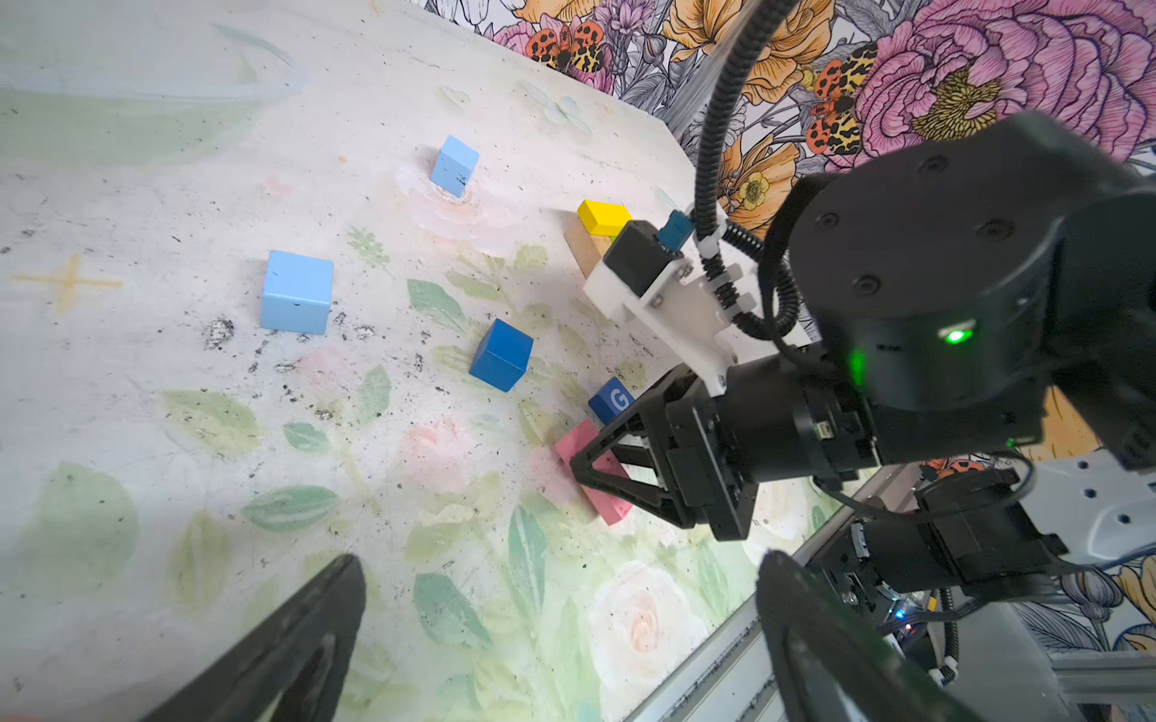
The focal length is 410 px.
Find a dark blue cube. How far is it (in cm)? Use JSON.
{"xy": [500, 364], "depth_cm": 26.8}
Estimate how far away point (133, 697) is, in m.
0.141
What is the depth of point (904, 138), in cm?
61.8
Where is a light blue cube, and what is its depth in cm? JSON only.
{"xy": [298, 277], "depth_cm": 21.8}
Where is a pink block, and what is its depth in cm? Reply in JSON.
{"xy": [612, 507], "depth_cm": 25.7}
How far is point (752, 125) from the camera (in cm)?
78.9
